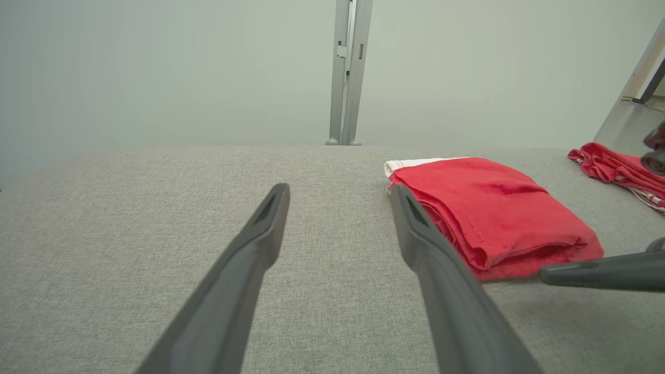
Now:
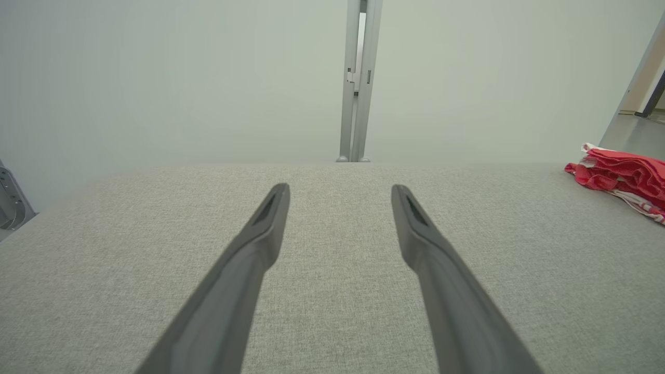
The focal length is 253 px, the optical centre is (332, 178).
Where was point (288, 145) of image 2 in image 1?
[274, 126]
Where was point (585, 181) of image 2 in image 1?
[590, 170]
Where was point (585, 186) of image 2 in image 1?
[591, 176]
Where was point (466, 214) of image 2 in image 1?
hidden
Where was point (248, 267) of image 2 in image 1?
on the gripper
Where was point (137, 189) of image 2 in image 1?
[93, 175]
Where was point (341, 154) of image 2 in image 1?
[330, 136]
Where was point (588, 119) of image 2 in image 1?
[591, 103]
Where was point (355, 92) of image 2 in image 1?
[347, 72]
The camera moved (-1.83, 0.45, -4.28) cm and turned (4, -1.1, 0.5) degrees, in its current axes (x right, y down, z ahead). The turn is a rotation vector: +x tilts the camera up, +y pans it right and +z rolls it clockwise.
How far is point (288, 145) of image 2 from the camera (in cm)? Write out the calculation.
Match in image 1: (274, 126)
Lens distortion: small
Corrected for the turn = (274, 126) rotated by (-4, 1.1, -0.5) degrees = (279, 145)
Shift in x = 279 - 288 = -9 px, too small to triangulate
Depth by eye ~ 77.8 cm
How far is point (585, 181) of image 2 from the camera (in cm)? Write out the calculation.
Match in image 1: (590, 170)
Lens distortion: too large to triangulate
Depth by eye ~ 43.7 cm
